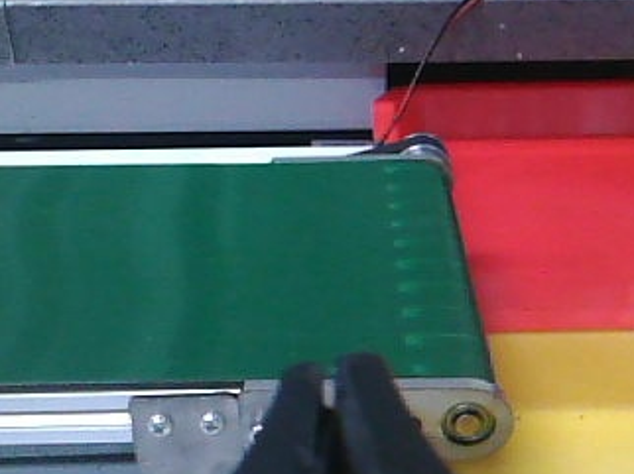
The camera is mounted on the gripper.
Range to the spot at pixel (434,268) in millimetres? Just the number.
347
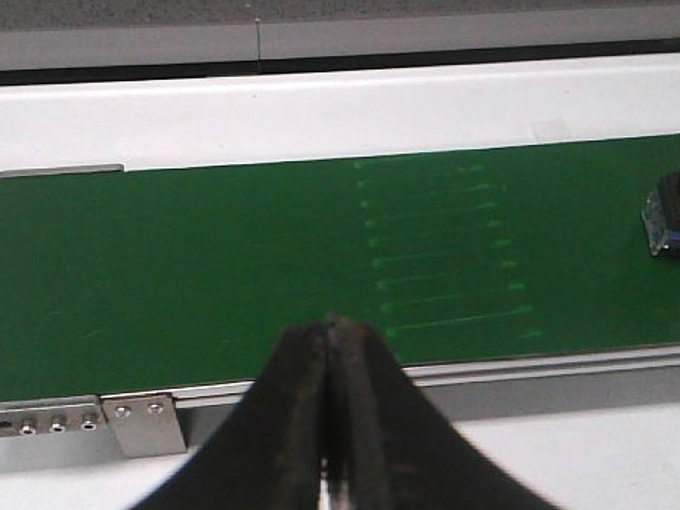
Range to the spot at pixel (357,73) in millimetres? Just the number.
600
